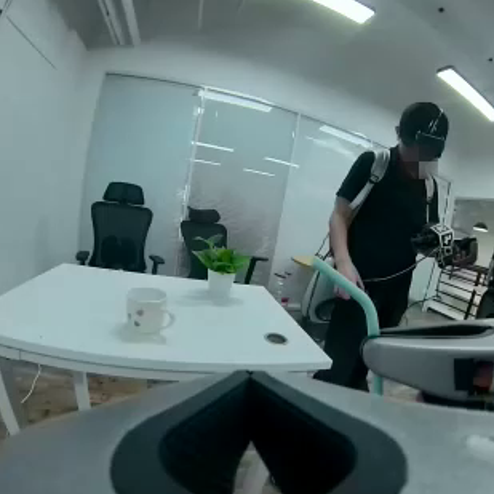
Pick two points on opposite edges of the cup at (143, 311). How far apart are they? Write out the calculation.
Real size ≈ 9.2 cm
Edge pixels: (127, 311), (167, 311)
Size in pixels = 167 - 127 = 40 px
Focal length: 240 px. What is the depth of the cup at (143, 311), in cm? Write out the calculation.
Distance = focal length · real size / size in pixels = 240 · 9.2 / 40 = 55.2 cm
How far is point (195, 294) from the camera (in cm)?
84.8
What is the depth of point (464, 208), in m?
3.240
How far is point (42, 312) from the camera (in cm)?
49.3
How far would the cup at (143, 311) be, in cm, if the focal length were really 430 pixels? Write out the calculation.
Distance = focal length · real size / size in pixels = 430 · 9.2 / 40 = 98.9 cm
